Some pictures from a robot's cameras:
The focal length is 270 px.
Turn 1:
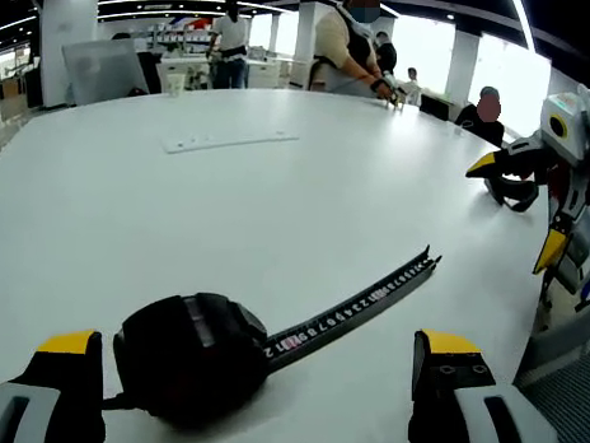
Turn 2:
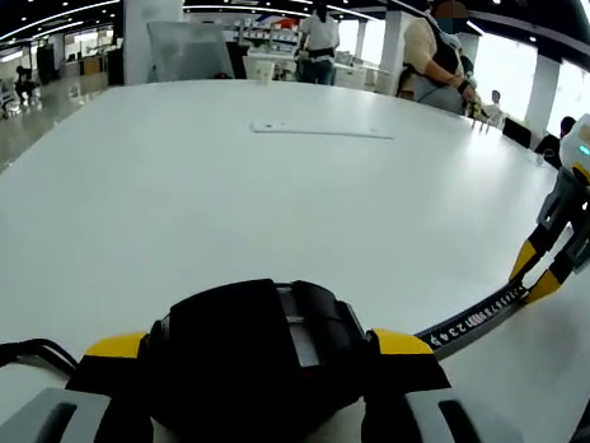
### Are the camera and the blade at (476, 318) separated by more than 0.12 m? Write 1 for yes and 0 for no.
1

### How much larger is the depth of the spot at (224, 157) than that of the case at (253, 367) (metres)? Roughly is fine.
Something like 0.3 m.

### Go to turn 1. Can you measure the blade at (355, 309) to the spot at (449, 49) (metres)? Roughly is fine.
Roughly 5.9 m in a straight line.

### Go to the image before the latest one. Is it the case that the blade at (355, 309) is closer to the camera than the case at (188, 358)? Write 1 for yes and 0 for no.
0

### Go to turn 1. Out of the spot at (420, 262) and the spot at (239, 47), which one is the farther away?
Looks like the spot at (239, 47).

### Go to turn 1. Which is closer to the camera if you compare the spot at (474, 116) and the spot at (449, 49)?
The spot at (474, 116) is nearer.

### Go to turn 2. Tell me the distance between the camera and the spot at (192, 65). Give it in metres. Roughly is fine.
Its depth is about 1.0 m.

